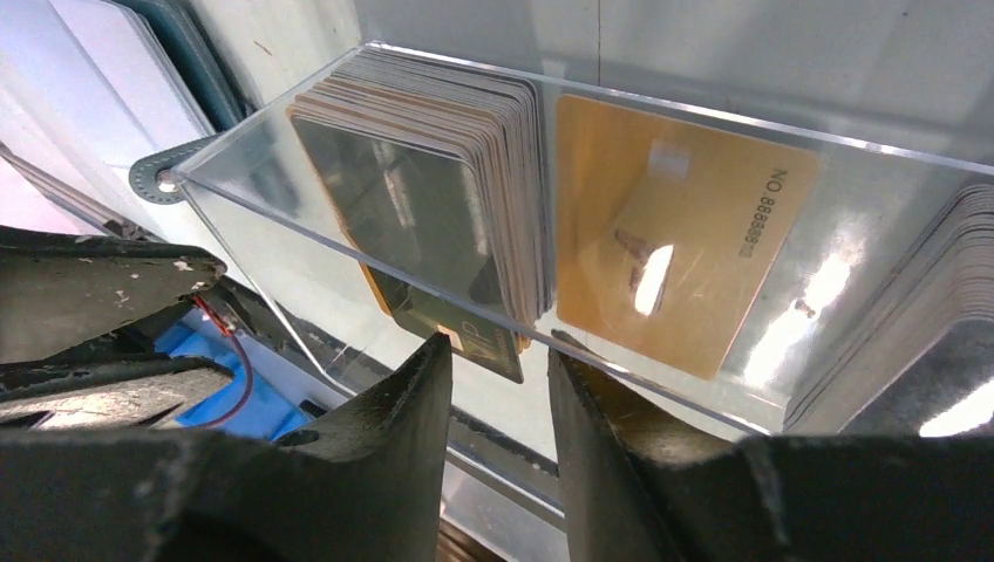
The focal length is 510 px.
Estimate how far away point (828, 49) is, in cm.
8.2
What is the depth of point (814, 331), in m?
0.12
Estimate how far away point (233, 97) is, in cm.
19.0
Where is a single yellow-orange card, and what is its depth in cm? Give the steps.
Pixel: (668, 252)
Edge pixels: (557, 217), (769, 267)
Size in pixels = √((769 - 557)² + (267 - 217)²) = 218 px
Real size ≈ 5.4 cm
Depth = focal length · real size / size in pixels = 510 · 5.4 / 218 = 12.6 cm
